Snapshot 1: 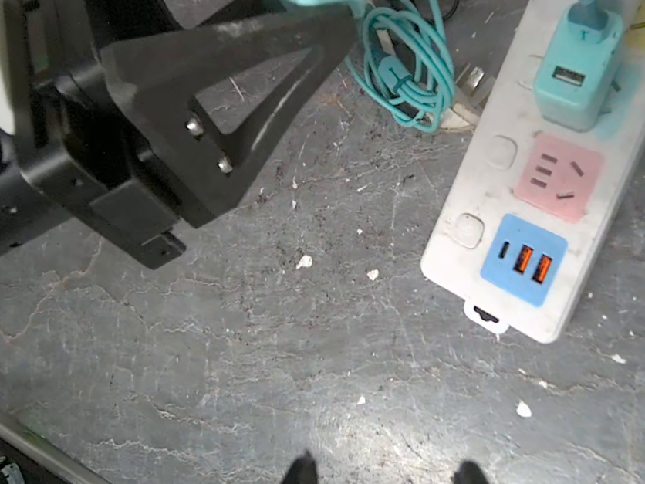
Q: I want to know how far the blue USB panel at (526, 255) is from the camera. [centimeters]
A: 25.1 centimeters
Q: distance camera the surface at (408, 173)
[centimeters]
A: 31.7 centimeters
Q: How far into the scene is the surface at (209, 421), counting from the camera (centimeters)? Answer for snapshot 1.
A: 39.3 centimeters
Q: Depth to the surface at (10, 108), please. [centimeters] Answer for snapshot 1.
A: 14.7 centimeters
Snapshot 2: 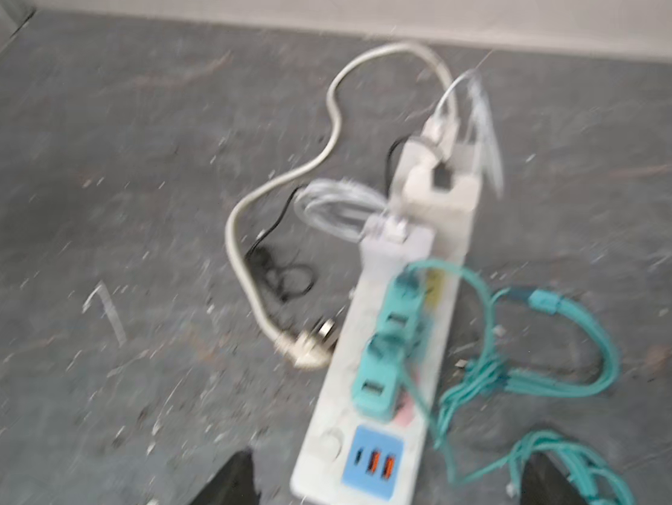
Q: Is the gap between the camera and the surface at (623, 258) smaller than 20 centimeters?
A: No
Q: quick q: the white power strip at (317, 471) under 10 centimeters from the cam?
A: No
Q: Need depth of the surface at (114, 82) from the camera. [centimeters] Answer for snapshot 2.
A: 55.3 centimeters
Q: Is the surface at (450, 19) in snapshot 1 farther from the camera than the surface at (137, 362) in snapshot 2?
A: No
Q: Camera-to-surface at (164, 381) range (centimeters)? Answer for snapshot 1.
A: 41.8 centimeters
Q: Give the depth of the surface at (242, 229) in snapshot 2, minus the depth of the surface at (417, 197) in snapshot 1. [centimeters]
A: 9.9 centimeters
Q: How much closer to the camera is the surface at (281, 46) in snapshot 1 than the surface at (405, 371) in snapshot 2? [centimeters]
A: 9.5 centimeters
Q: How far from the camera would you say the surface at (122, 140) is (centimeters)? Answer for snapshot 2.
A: 50.0 centimeters
